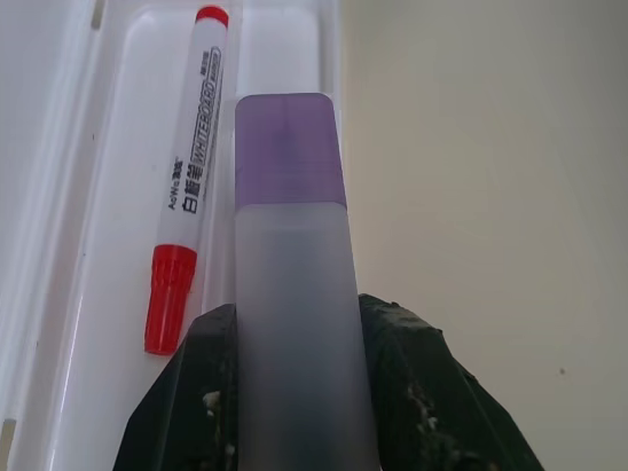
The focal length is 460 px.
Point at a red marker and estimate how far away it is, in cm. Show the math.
Location: (183, 201)
Endpoints: (167, 177), (207, 183)
Apparent size = √((207 - 167)² + (183 - 177)²) = 40 px
Physical size ≈ 1.3 cm
Depth = focal length × physical size / apparent size = 460 × 1.3 / 40 = 14.9 cm
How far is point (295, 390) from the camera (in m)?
0.079
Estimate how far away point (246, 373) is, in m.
0.083
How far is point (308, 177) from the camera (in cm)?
10.0
